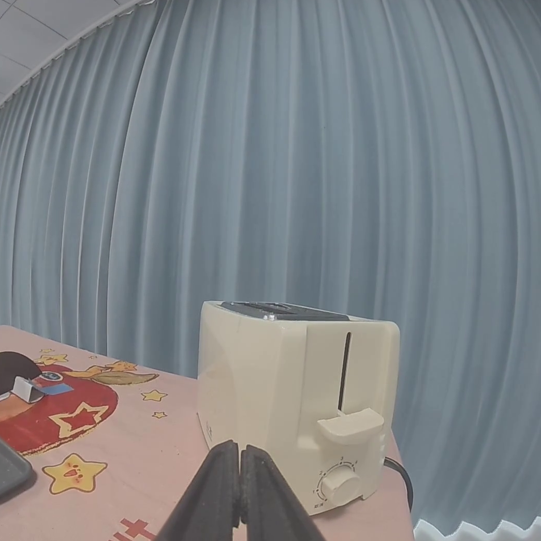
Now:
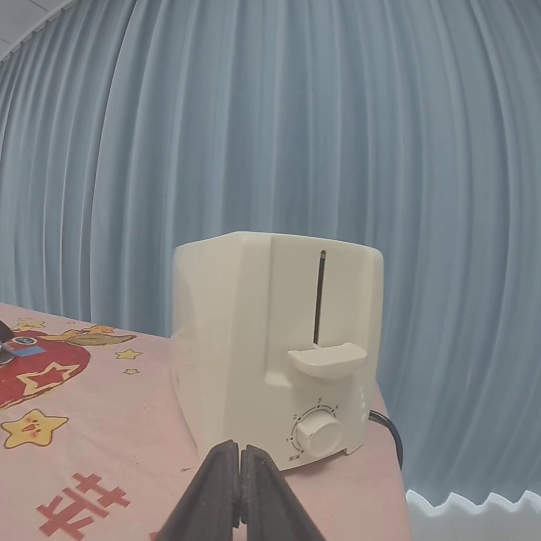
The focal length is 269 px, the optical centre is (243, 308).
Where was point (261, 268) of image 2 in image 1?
[298, 354]
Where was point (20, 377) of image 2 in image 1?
[53, 417]
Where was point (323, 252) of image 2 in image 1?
[349, 334]
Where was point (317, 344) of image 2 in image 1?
[341, 411]
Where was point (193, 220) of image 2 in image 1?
[209, 255]
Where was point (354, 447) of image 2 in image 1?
[369, 492]
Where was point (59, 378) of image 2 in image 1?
[91, 420]
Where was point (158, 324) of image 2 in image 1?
[173, 354]
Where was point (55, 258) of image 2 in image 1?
[72, 284]
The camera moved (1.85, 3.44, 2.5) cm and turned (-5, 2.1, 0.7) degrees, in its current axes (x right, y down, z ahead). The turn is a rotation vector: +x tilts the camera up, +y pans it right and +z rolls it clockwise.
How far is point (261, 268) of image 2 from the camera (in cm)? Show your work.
Match in image 1: (298, 354)
Lens distortion: small
Corrected for the turn = (298, 354) rotated by (5, -2.1, -0.7) degrees = (288, 329)
Parallax in y = 329 − 268 = 61 px
Pixels from centre = 329 − 308 = 21 px
Depth = (focal length × move down − pixels from centre × move ahead) / parallax = (269 × 3.44 − 21 × 2.5) / 61 = (925.36 − 52.5) / 61 = 872.86 / 61 = 14.3 cm
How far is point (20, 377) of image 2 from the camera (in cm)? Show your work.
Match in image 1: (53, 417)
Lens distortion: too large to triangulate
Depth by eye ≈ 26.7 cm
